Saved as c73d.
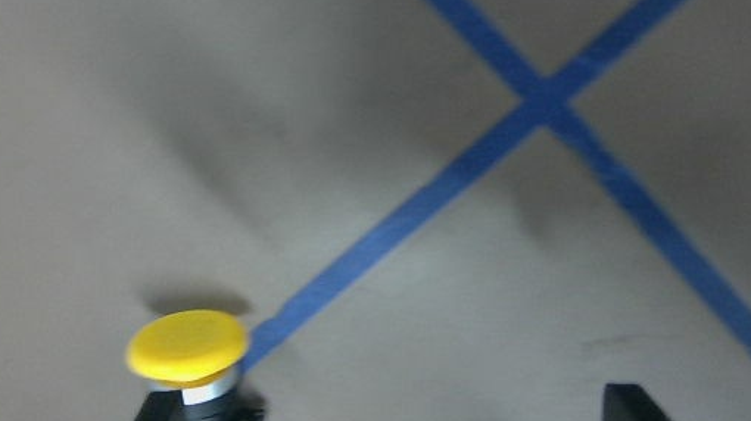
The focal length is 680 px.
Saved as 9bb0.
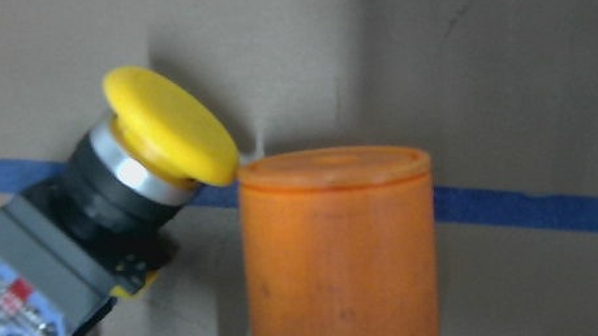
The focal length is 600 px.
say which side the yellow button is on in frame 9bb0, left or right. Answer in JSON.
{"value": "left"}
